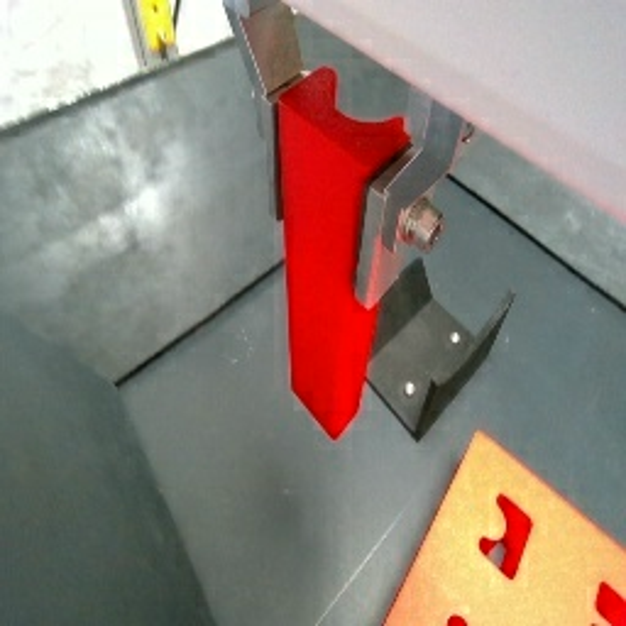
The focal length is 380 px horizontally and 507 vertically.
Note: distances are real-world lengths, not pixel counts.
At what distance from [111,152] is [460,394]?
1.329ft

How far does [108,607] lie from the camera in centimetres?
23.9

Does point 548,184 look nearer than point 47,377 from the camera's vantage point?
No

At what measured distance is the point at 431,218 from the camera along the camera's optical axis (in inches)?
4.38

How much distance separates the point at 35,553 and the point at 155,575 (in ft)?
0.256

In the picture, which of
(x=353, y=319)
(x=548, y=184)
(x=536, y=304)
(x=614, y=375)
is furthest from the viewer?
(x=548, y=184)

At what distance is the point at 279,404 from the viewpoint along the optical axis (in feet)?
1.264

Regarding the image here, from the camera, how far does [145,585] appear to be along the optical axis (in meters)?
0.265

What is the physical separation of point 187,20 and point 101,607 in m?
0.502

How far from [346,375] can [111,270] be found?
29.7cm

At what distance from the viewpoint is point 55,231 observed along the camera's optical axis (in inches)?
14.45

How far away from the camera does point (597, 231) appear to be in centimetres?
46.4

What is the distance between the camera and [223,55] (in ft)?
1.481

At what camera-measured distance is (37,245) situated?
0.360m

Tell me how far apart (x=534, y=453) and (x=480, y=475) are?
10.2cm

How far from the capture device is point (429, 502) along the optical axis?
1.103ft

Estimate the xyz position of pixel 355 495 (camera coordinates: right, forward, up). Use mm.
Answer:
(44, 340, -120)

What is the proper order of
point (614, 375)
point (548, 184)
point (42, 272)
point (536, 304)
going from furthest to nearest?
point (548, 184), point (536, 304), point (614, 375), point (42, 272)

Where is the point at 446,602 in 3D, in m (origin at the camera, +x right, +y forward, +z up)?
(0.094, 0.252, -0.143)

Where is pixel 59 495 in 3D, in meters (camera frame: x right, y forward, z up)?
(-0.173, 0.267, -0.095)

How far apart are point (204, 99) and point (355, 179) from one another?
0.376 m

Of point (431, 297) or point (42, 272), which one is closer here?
point (42, 272)

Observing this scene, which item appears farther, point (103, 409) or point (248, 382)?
point (248, 382)
